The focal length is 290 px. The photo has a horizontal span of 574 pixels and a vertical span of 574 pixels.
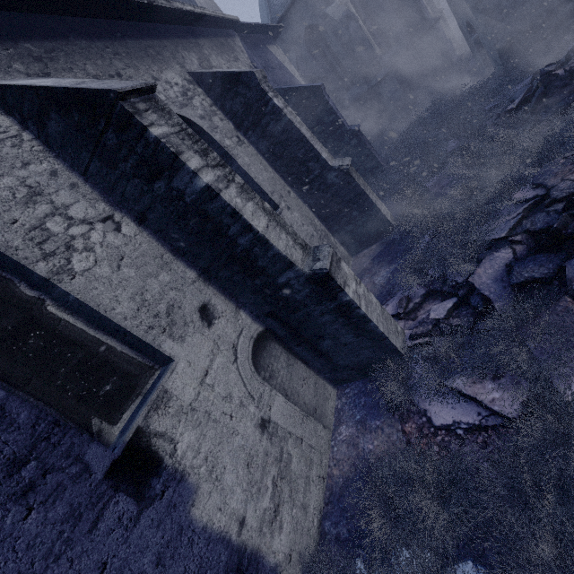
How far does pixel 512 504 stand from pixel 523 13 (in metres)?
12.3

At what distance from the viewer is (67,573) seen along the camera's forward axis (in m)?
2.10

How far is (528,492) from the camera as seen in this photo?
7.76 ft

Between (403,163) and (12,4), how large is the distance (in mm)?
9208

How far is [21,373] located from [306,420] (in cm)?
346

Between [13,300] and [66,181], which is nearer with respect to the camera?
[13,300]

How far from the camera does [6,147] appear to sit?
305cm

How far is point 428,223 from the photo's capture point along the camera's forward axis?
6.26 metres

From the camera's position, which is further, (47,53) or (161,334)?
(47,53)

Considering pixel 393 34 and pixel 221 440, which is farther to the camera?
pixel 393 34

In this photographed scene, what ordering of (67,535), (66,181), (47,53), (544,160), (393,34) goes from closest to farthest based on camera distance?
(67,535), (66,181), (47,53), (544,160), (393,34)

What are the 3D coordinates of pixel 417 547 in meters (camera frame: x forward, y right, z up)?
(2.81, 1.28, -2.55)

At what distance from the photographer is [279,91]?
984cm

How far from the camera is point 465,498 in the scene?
2.65 metres

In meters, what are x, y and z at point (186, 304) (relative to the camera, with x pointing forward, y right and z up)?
(3.77, -1.33, -0.23)

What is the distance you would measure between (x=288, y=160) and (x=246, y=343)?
16.2ft

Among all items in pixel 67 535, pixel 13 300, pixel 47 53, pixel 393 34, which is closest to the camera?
pixel 67 535

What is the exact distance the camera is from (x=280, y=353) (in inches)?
181

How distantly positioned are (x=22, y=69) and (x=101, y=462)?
468 centimetres

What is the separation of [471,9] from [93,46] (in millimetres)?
10762

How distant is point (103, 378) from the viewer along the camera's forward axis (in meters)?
3.06

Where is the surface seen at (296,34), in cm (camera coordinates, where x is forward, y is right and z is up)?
(1444, 47, 1270)

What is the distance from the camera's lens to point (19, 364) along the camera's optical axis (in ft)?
8.66
